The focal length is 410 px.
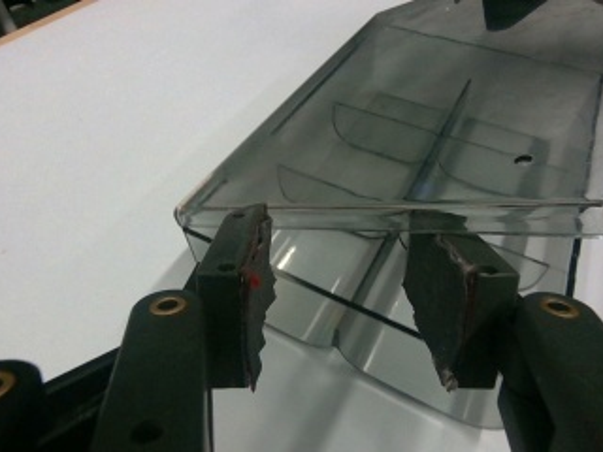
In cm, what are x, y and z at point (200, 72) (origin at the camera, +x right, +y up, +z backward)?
(-7.4, 11.3, -30.0)

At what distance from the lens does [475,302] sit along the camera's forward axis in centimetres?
7.5

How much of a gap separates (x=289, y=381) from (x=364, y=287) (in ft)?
0.167

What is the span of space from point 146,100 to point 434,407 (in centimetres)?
25.3

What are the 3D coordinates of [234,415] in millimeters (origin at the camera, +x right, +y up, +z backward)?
(-24, -68, -146)

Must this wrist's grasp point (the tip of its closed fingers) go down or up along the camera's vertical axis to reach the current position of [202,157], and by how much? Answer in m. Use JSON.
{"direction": "up", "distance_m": 0.048}

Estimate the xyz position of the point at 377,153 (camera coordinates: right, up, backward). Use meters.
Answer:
(0.042, 0.040, -0.227)

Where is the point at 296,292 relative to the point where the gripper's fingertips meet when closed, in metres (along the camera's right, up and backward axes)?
(-0.011, -0.014, -0.020)

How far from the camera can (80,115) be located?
0.881 ft

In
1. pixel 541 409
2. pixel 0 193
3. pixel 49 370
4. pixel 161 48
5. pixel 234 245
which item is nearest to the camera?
pixel 541 409

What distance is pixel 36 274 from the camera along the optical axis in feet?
0.614

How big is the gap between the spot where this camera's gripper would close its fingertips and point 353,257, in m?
0.075

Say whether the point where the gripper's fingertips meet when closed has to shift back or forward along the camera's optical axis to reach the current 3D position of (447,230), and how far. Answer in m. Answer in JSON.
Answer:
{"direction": "back", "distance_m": 0.022}

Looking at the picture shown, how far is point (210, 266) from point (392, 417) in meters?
0.102

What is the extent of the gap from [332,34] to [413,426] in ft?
0.981

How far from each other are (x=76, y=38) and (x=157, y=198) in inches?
8.74

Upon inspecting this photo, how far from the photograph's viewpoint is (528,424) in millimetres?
65

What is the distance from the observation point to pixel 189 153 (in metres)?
0.240

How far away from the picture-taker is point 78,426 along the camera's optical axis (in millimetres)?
62

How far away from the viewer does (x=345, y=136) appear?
0.234 metres

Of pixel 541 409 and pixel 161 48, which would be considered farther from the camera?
pixel 161 48

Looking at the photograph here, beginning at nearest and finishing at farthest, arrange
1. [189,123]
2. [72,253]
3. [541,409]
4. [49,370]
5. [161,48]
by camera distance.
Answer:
1. [541,409]
2. [49,370]
3. [72,253]
4. [189,123]
5. [161,48]

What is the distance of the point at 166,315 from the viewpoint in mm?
71

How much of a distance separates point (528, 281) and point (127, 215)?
0.194m

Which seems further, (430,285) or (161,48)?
(161,48)

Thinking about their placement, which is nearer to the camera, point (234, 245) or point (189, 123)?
point (234, 245)

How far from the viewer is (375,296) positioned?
17.4 centimetres
